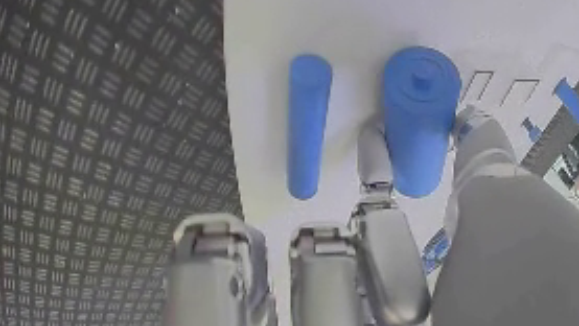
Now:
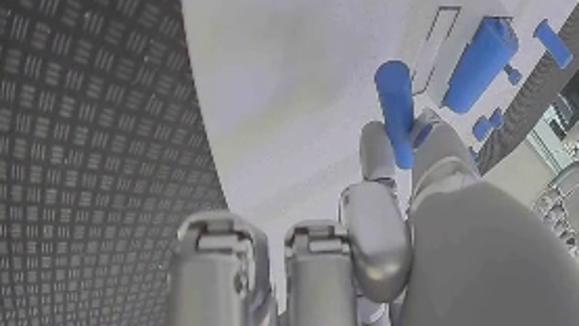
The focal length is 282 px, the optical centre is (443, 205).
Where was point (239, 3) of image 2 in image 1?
[283, 54]
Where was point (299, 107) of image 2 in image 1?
[332, 161]
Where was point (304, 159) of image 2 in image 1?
[330, 211]
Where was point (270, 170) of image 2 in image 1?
[297, 220]
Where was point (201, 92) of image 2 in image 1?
[236, 140]
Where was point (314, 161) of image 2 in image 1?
[340, 213]
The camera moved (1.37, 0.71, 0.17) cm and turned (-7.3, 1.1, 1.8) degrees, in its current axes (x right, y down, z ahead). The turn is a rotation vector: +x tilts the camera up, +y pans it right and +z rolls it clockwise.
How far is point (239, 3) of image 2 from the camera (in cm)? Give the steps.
In image 1: (283, 54)
Lens distortion: too large to triangulate
Depth by eye ≈ 7.3 cm
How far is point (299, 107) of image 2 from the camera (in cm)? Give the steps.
In image 1: (332, 161)
Lens distortion: too large to triangulate
Depth by eye ≈ 13.1 cm
